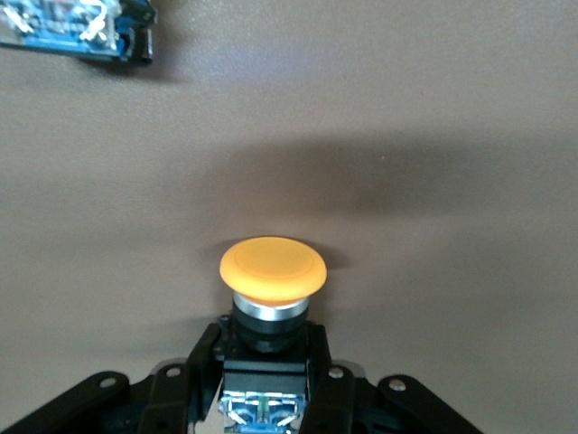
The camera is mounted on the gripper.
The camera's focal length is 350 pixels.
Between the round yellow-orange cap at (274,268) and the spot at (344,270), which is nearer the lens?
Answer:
The round yellow-orange cap at (274,268) is nearer.
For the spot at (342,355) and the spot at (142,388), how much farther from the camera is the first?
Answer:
Depth difference is 0.05 m.
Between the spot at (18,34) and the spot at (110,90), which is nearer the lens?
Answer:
The spot at (18,34) is nearer.
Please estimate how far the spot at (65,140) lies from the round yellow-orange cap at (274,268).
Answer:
Close to 0.10 m.
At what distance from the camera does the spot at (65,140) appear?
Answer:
It's roughly 0.13 m from the lens.
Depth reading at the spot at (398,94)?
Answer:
It's about 0.13 m away.
